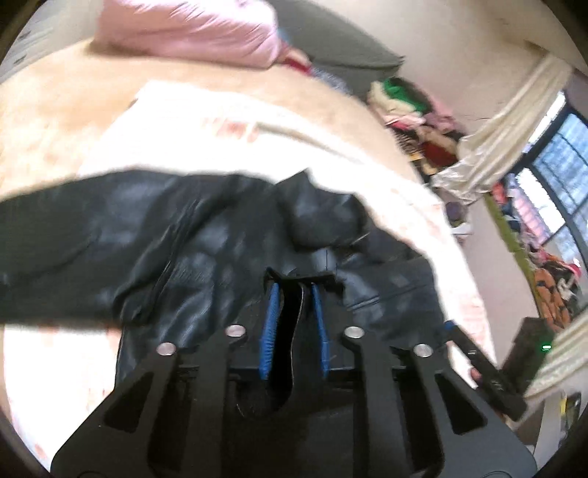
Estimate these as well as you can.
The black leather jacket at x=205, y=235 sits 21.5 centimetres from the camera.
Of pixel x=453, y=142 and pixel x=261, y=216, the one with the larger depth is pixel x=453, y=142.
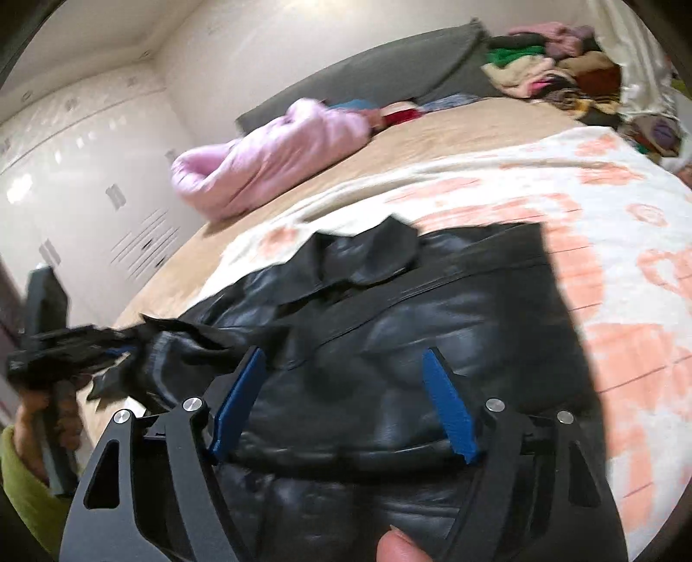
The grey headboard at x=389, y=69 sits 138.6 centimetres from the camera.
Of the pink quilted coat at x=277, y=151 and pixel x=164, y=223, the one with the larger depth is pixel x=164, y=223.
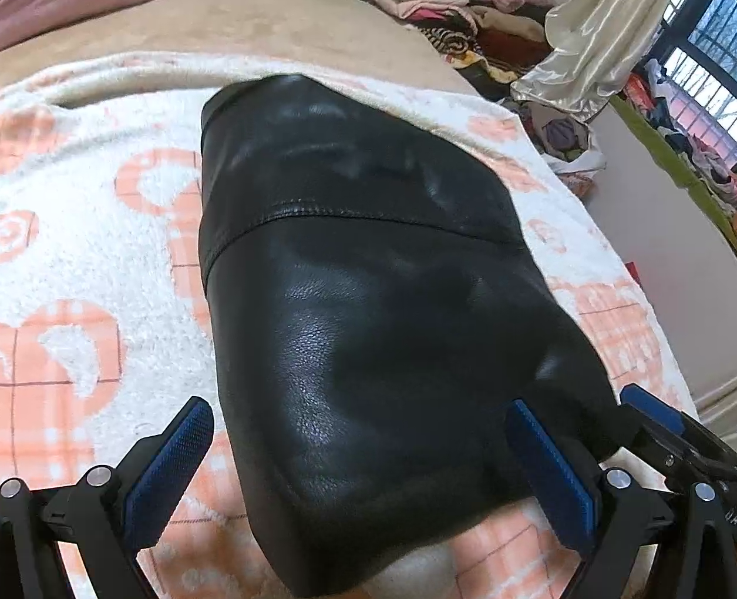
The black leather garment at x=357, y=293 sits 14.3 centimetres from the camera.
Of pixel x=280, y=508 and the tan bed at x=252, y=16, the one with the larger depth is the tan bed at x=252, y=16.
